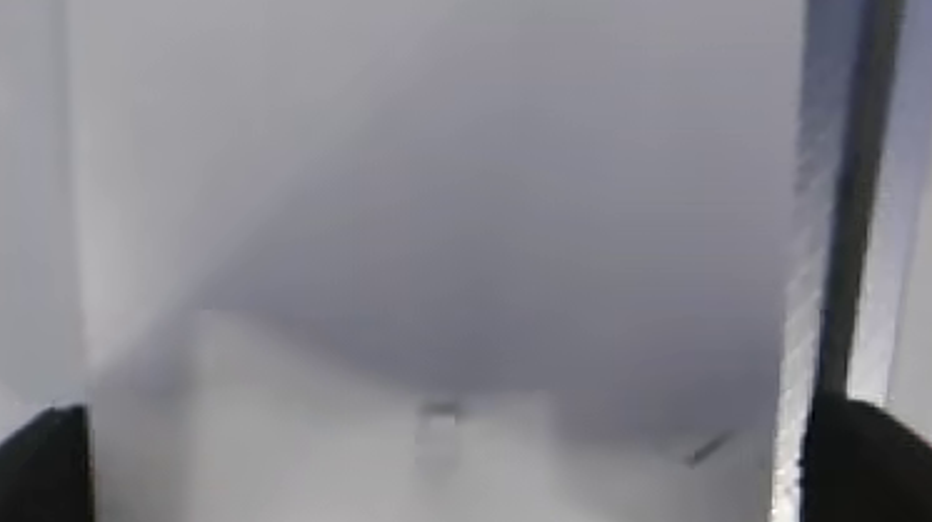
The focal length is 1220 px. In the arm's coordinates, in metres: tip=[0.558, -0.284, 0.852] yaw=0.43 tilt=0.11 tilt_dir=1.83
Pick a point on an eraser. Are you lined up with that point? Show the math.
Eraser: at (433, 168)
Where the gripper would land: (448, 481)
Gap right in the image ≈ -0.002 m
Gap up in the image ≈ 0.033 m
Image right, in the arm's axes = (cos(yaw), sin(yaw)) = (cos(0.43), sin(0.43)) = (0.909, 0.417)
Image up, in the arm's axes = (-sin(yaw), cos(yaw)) = (-0.417, 0.909)
Move = gap right × image right + gap up × image up = -0.002 × (0.909, 0.417) + 0.033 × (-0.417, 0.909) = (-0.016, 0.029) m
Goal = tip + move = (0.558, -0.284) + (-0.016, 0.029) = (0.542, -0.255) m
Length of the move = √((-0.016)² + 0.029²) = 0.033 m
Lined up (within 0.02 m)? 0.033 ≥ 0.02, so no
